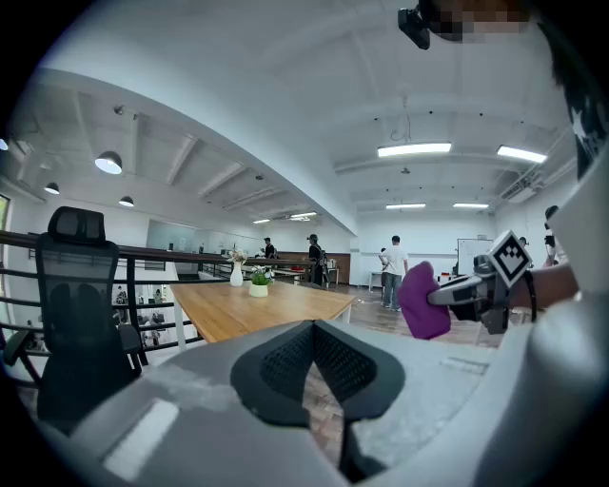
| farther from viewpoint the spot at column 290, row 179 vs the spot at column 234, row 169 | the spot at column 234, row 169 |
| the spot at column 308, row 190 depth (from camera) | 2455 mm |
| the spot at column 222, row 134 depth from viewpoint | 1057 mm |
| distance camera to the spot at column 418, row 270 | 242 mm |
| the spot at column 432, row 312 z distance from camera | 209 mm |
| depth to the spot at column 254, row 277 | 890 mm |
